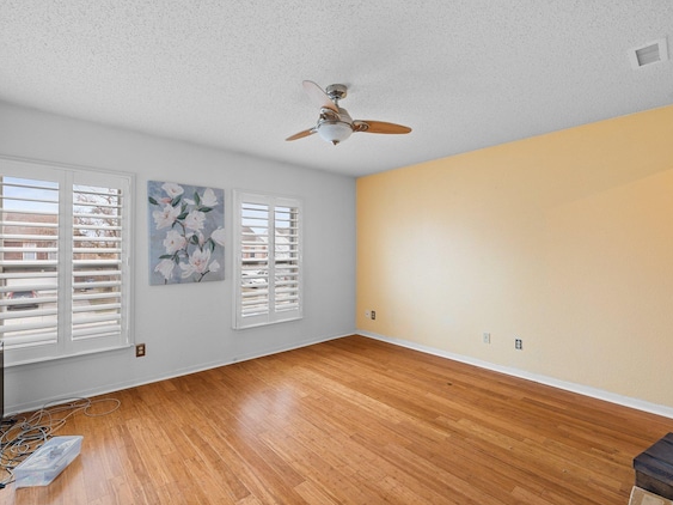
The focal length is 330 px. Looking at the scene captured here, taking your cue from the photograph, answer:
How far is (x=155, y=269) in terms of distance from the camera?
322 centimetres

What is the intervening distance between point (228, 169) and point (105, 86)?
157 centimetres

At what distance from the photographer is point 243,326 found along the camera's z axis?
3.88 meters

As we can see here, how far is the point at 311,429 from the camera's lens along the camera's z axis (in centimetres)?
244

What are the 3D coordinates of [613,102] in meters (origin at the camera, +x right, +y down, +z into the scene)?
(2.15, -1.17, 2.68)

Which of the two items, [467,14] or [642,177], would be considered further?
[642,177]

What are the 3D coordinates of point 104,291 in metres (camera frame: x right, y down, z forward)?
(-2.14, 0.36, 2.94)

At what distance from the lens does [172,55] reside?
1.94 meters

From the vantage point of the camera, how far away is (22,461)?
1959 millimetres

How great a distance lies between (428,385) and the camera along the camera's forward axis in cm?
326

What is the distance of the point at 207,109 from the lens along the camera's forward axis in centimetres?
268

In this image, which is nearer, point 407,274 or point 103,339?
point 103,339

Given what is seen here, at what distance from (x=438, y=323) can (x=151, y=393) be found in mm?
3272

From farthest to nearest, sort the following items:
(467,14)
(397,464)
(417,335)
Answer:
(417,335), (397,464), (467,14)

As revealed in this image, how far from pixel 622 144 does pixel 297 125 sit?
282 cm

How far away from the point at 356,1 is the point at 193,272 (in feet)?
9.45

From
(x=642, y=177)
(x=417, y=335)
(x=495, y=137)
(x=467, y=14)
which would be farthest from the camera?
(x=417, y=335)

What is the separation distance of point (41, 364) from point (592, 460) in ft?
13.4

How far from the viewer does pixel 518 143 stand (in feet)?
11.7

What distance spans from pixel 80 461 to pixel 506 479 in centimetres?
257

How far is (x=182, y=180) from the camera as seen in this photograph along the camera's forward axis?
342cm

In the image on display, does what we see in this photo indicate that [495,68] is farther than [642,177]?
No

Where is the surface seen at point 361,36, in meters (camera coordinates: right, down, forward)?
(0.13, -1.18, 1.82)
